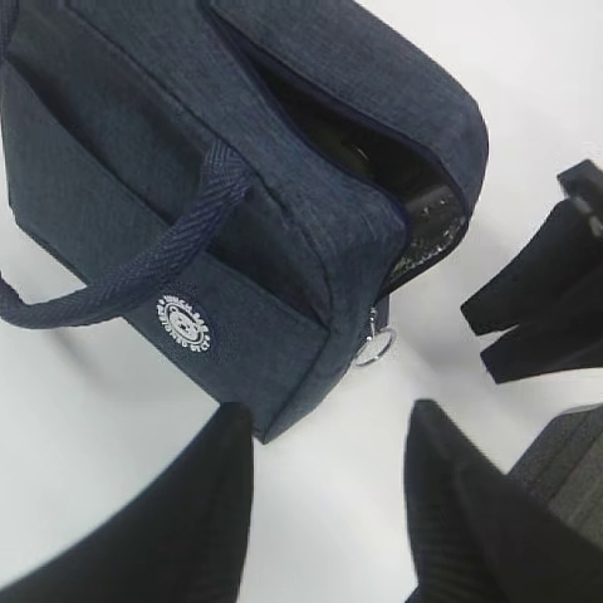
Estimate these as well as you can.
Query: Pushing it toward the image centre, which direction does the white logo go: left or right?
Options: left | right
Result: right
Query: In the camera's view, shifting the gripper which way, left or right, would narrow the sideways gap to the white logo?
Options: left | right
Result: left
